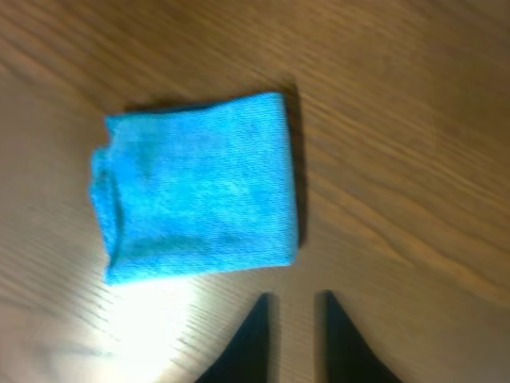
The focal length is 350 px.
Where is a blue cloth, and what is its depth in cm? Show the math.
Position in the image: (192, 190)
Endpoints: (92, 198), (292, 177)
Size in pixels = √((292 − 92)² + (198 − 177)²) = 201 px
Actual size ≈ 15.1 cm
Depth = focal length × actual size / size in pixels = 350 × 15.1 / 201 = 26.3 cm
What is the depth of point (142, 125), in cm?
25.9
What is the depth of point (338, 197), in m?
0.29
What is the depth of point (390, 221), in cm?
29.6
